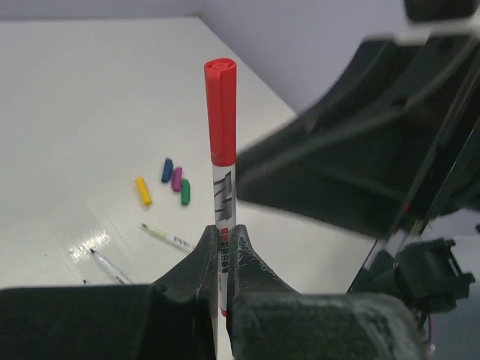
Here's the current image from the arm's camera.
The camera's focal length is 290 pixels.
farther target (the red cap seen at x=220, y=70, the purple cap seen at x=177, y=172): purple cap
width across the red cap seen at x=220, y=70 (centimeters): 1.0
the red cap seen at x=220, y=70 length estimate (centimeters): 4.1
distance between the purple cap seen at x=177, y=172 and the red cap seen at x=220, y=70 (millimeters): 359
